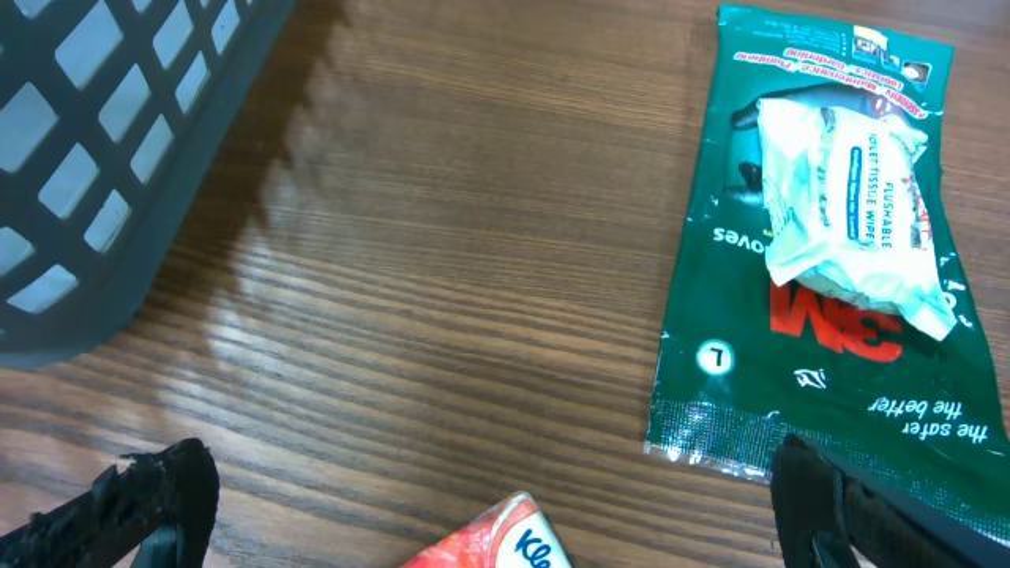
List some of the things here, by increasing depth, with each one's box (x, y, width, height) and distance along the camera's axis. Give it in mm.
dark gray plastic basket: [0, 0, 294, 368]; 169 mm
white wipes packet: [758, 98, 198, 243]; 213 mm
green glove package: [645, 5, 365, 536]; 215 mm

